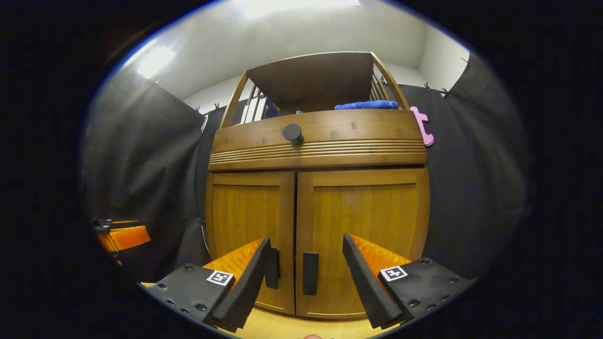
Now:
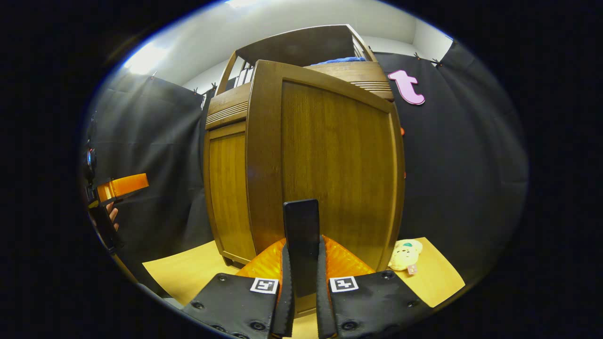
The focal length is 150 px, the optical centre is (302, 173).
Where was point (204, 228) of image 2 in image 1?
[197, 257]
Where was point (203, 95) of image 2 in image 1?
[205, 115]
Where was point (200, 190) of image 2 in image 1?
[194, 218]
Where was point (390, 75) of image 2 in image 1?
hidden
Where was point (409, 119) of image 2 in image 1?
hidden
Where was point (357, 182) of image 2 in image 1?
hidden
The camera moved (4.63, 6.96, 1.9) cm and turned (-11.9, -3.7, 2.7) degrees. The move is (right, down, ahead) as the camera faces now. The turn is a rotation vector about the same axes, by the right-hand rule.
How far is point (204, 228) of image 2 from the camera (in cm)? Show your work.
In image 1: (197, 257)
Lens distortion: too large to triangulate
Depth by eye ≈ 85.7 cm
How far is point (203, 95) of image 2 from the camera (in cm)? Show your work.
In image 1: (205, 115)
Lens distortion: too large to triangulate
Depth by eye ≈ 97.0 cm
